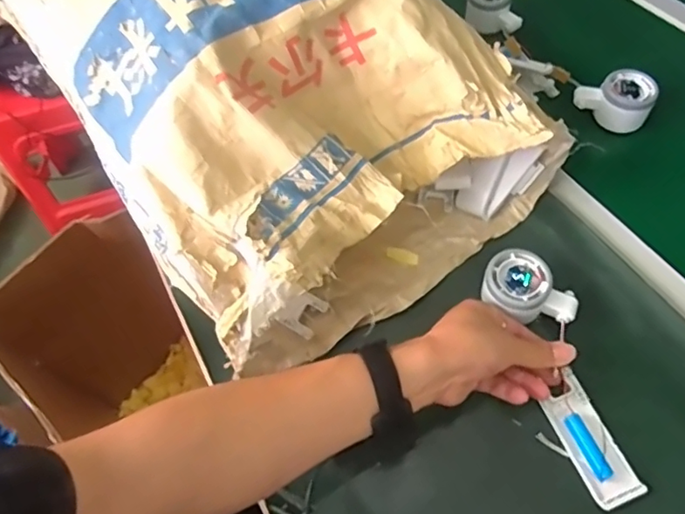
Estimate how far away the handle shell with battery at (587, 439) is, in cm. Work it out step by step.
Endpoints: (562, 369), (642, 495)
Physical size ~ 12.4 cm
Size in the image = sqrt((642 - 562)**2 + (495 - 369)**2) = 149 px
Focal length ~ 540 px
Distance from the camera = focal length * physical size / size in the image = 540 * 12.4 / 149 = 44.9 cm
